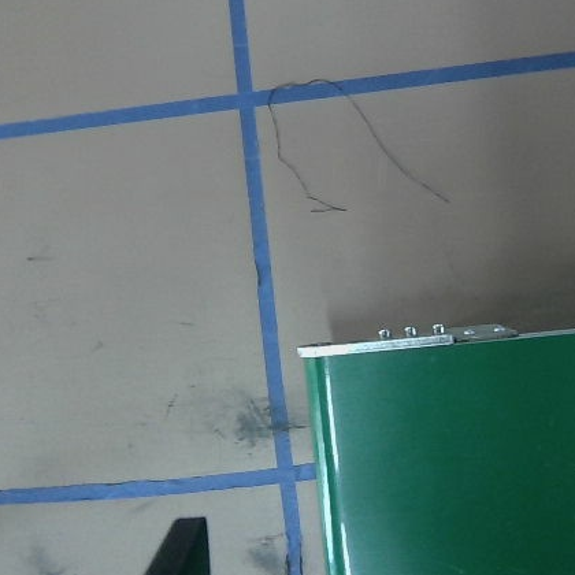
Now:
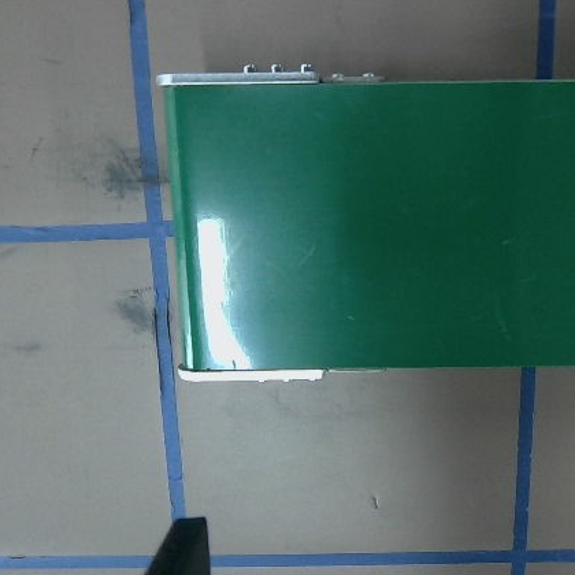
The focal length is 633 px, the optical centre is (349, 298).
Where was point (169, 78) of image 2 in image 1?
[311, 351]
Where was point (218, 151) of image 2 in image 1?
[360, 414]
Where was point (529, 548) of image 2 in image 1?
out of view
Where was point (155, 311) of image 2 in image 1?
[287, 558]
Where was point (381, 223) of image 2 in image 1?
[527, 473]
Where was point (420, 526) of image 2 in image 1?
out of view
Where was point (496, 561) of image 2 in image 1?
out of view
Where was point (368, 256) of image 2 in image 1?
[517, 507]
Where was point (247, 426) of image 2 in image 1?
out of view
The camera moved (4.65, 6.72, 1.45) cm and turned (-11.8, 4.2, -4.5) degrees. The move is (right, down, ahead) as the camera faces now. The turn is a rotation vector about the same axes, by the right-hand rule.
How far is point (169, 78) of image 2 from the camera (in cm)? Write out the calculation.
Match in image 1: (311, 351)
Lens distortion: small
Without the rotation = (311, 351) rotated by (11.8, -4.2, 4.5) degrees = (265, 215)
Shift in y = 215 - 78 = 137 px
Pixels from centre = 215 - 298 = -83 px
Depth = (focal length * move down - pixels from centre * move ahead) / shift = (633 * 6.72 - (-83) * 1.45) / 137 = (4253.76 - (-120.35)) / 137 = 4374.11 / 137 = 31.9 cm
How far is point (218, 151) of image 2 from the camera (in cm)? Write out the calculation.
Match in image 1: (360, 414)
Lens distortion: small
Without the rotation = (360, 414) rotated by (11.8, -4.2, 4.5) degrees = (310, 281)
Shift in y = 281 - 151 = 130 px
Pixels from centre = 281 - 298 = -17 px
Depth = (focal length * move down - pixels from centre * move ahead) / shift = (633 * 6.72 - (-17) * 1.45) / 130 = (4253.76 - (-24.65)) / 130 = 4278.41 / 130 = 32.9 cm
